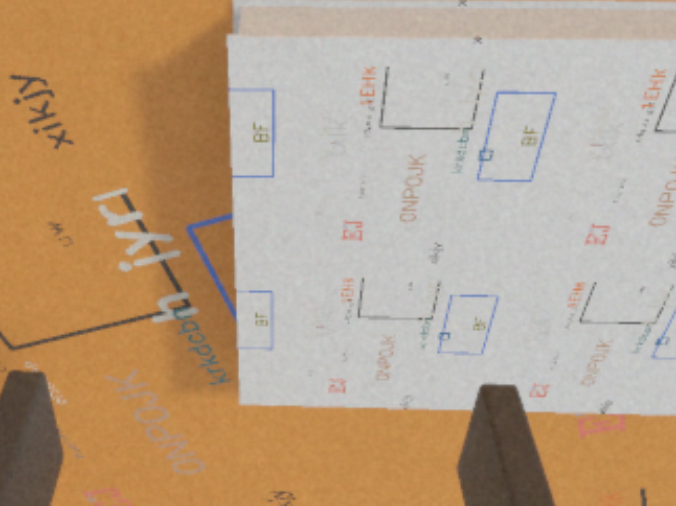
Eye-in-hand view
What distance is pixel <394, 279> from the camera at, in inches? 7.9 in.
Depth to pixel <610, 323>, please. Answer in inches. 8.5 in.
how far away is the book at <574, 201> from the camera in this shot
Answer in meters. 0.188 m.
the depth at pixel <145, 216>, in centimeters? 20.9 cm.
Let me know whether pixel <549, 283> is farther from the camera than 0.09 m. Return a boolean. True
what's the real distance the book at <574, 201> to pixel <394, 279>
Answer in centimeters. 4.7 cm.
